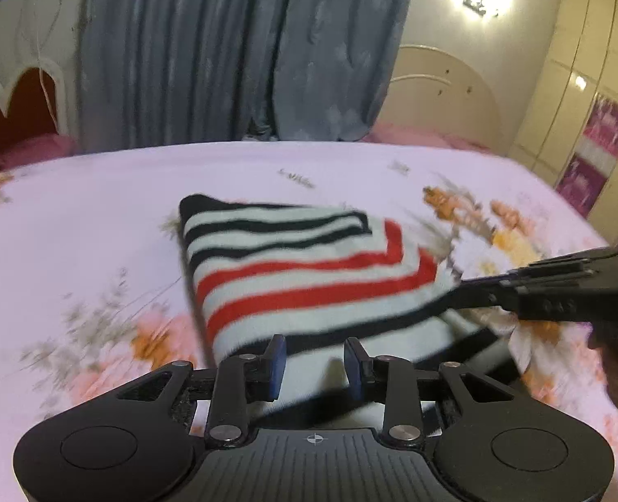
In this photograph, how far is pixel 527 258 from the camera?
419mm

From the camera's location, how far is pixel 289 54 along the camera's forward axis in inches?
49.75

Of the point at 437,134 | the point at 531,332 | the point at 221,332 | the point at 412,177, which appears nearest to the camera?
the point at 221,332

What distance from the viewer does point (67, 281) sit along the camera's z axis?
224 millimetres

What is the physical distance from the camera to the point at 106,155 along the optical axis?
1.385 feet

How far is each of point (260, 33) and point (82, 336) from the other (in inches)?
57.47

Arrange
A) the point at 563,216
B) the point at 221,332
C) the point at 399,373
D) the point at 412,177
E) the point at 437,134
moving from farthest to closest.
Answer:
the point at 437,134 → the point at 563,216 → the point at 412,177 → the point at 221,332 → the point at 399,373

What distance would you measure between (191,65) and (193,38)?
14.1 centimetres

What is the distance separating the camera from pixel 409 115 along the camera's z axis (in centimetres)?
175.9

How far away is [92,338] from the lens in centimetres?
19.2

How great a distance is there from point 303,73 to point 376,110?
1.553 ft

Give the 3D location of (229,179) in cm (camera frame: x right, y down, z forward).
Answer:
(-11.2, -10.1, 41.2)

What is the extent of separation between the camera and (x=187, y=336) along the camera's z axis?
219mm

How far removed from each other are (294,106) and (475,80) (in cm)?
141.7

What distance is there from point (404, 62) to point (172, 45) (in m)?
1.273

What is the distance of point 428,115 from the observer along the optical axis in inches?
71.26

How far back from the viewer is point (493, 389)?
0.073 m

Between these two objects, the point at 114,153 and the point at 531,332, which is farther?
the point at 114,153

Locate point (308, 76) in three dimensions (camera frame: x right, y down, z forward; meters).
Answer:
(-0.005, -0.874, 1.359)

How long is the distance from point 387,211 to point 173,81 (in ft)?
4.311

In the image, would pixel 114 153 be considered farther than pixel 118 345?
Yes

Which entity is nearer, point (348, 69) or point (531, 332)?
point (531, 332)

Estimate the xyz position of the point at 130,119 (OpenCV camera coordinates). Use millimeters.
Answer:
(-863, -652, 1206)
